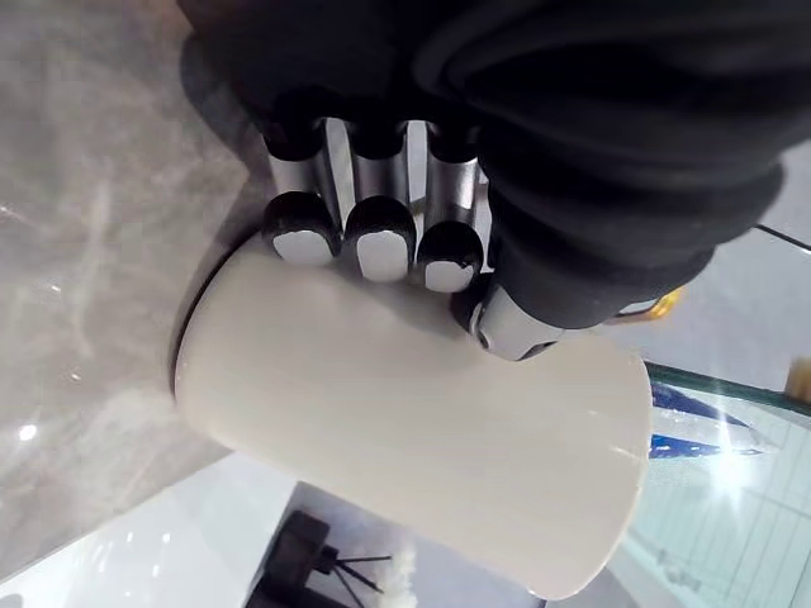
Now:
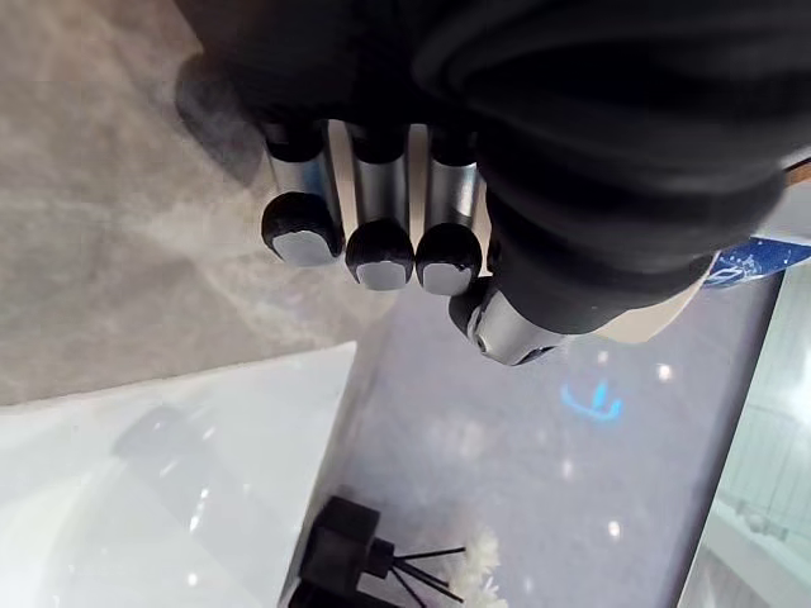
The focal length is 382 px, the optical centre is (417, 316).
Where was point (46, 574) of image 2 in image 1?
[90, 551]
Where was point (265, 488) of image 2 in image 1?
[255, 500]
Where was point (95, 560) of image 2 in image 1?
[128, 543]
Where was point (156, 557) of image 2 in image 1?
[172, 544]
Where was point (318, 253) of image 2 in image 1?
on the gripper
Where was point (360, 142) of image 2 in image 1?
on the gripper
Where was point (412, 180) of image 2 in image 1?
moved
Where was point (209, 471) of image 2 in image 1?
[218, 485]
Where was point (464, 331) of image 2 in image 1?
on the gripper
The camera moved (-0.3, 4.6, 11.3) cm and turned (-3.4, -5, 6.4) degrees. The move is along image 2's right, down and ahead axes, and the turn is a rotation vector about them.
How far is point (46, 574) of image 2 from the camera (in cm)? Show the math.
In image 1: (90, 551)
Lens distortion: too large to triangulate
Estimated depth ≈ 19.2 cm
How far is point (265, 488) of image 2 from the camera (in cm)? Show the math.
In image 1: (255, 500)
Lens distortion: small
Without the rotation = (255, 500) rotated by (3.4, 5, -6.4) degrees = (315, 482)
Shift in x = 315 - 265 = 50 px
Pixels from centre = 315 - 417 = -102 px
Depth = (focal length × move right - pixels from centre × move ahead) / shift = (382 × (-0.3) - (-102) × 11.3) / 50 = (-114.6 - (-1152.6)) / 50 = 1038 / 50 = 20.8 cm
